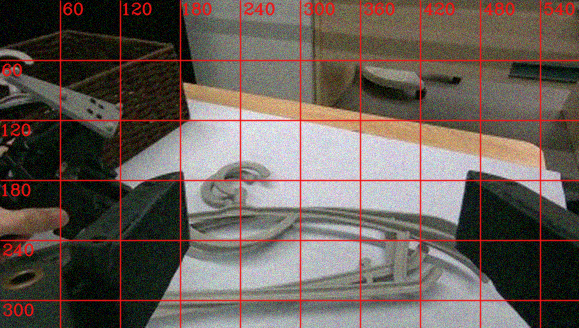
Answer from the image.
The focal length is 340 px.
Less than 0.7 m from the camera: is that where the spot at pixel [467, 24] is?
No.
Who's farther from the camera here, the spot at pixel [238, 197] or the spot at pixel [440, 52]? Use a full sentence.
Depth comparison of the spot at pixel [238, 197] and the spot at pixel [440, 52]: the farther is the spot at pixel [440, 52].
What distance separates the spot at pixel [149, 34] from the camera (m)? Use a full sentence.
From where the picture was taken, the spot at pixel [149, 34] is about 1.44 m away.
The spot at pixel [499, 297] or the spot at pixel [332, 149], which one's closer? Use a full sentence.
Out of the spot at pixel [332, 149] and the spot at pixel [499, 297], closest to the camera is the spot at pixel [499, 297].
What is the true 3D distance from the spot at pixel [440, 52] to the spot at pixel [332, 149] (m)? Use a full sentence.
Measured in 3D, the distance from the spot at pixel [440, 52] to the spot at pixel [332, 149] is 1.11 m.
